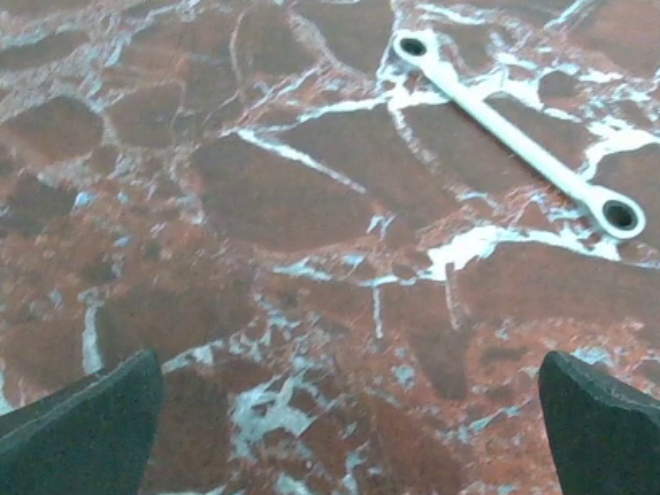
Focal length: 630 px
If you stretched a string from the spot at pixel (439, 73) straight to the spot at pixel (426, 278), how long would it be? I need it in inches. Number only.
4.4

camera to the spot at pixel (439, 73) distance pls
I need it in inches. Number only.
11.9

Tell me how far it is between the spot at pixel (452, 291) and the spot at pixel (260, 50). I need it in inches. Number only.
5.7

